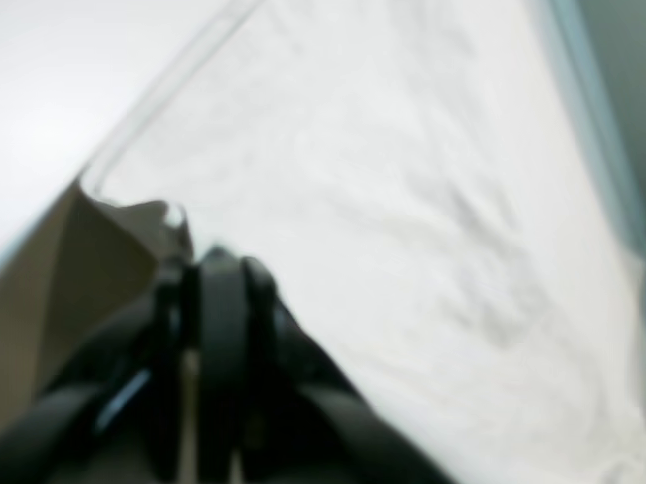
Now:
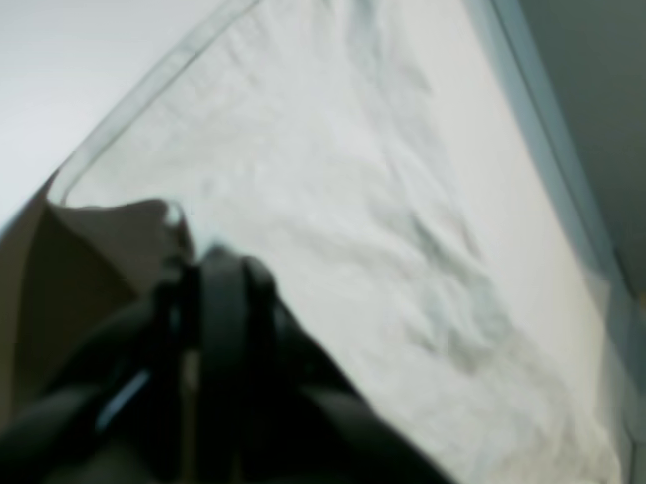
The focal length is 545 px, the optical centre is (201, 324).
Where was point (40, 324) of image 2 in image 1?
[69, 311]
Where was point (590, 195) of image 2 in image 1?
[625, 169]
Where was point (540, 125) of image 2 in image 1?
[576, 95]
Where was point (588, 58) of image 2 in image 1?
[630, 24]
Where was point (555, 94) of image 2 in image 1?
[593, 62]
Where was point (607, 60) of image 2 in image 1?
out of view
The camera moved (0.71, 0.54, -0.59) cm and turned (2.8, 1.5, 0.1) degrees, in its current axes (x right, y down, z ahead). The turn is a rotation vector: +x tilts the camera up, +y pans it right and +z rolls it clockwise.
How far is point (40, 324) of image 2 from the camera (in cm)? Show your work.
In image 1: (69, 311)
Lens distortion: small
Without the rotation = (69, 311) rotated by (-2.8, -1.5, -0.1) degrees = (54, 338)
Disparity in x = 54 − 40 = 14 px
Pixels from centre = 54 − 201 = -147 px
Depth = (focal length × move right − pixels from centre × move ahead) / disparity = (545 × 0.71 − (-147) × (-0.59)) / 14 = (386.95 − 86.73) / 14 = 300.22 / 14 = 21.4 cm
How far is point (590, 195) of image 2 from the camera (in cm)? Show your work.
In image 1: (625, 169)
Lens distortion: small
Without the rotation = (625, 169) rotated by (-2.8, -1.5, -0.1) degrees = (597, 199)
Disparity in x = 597 − 590 = 7 px, too small to triangulate
Depth ≈ 70.4 cm
